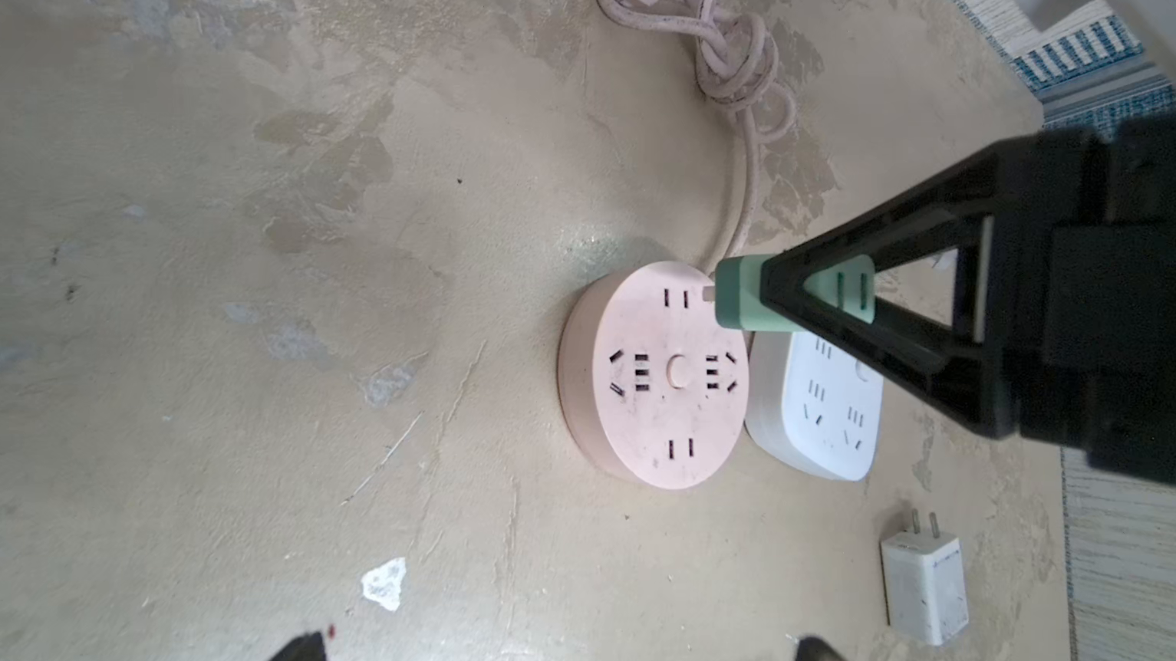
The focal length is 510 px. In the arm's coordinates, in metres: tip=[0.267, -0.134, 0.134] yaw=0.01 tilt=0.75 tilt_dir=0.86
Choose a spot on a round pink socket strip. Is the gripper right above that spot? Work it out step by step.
Round pink socket strip: pixel (653, 368)
Where the gripper would land: (387, 475)
Gap right in the picture ≈ 0.111 m
Gap up in the picture ≈ 0.037 m
Picture right, in the arm's axes = (cos(yaw), sin(yaw)) = (cos(0.01), sin(0.01)) = (1.000, 0.010)
Picture up, in the arm's axes = (-sin(yaw), cos(yaw)) = (-0.010, 1.000)
Move = gap right · picture right + gap up · picture up = 0.111 · (1.000, 0.010) + 0.037 · (-0.010, 1.000) = (0.111, 0.038) m
New position = tip + move = (0.267, -0.134) + (0.111, 0.038) = (0.378, -0.096) m
Distance to move = √(0.111² + 0.038²) = 0.117 m
Lined up (within 0.02 m)? 0.117 ≥ 0.02, so no
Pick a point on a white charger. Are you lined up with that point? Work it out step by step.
White charger: pixel (924, 582)
Where the gripper would land: (387, 475)
Gap right in the picture ≈ 0.344 m
Gap up in the picture ≈ -0.101 m
Picture right, in the arm's axes = (cos(yaw), sin(yaw)) = (cos(0.01), sin(0.01)) = (1.000, 0.010)
Picture up, in the arm's axes = (-sin(yaw), cos(yaw)) = (-0.010, 1.000)
Move = gap right · picture right + gap up · picture up = 0.344 · (1.000, 0.010) + (-0.101) · (-0.010, 1.000) = (0.345, -0.098) m
New position = tip + move = (0.267, -0.134) + (0.345, -0.098) = (0.612, -0.232) m
Distance to move = √(0.345² + (-0.098)²) = 0.359 m
Lined up (within 0.02 m)? 0.359 ≥ 0.02, so no
